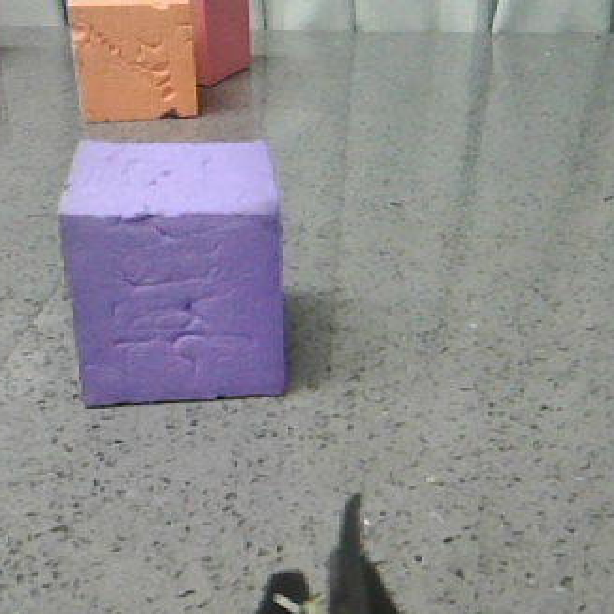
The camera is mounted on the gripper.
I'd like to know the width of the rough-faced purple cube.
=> 2.3 in
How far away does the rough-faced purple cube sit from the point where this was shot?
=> 9.8 in
